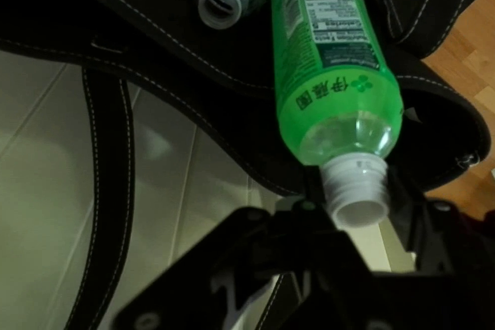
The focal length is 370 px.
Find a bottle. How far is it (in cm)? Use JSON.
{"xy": [339, 102], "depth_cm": 16.5}
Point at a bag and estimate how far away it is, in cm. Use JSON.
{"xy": [27, 0], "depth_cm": 25.4}
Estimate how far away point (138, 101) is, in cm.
44.8
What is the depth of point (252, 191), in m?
0.488
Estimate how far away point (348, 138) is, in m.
0.164
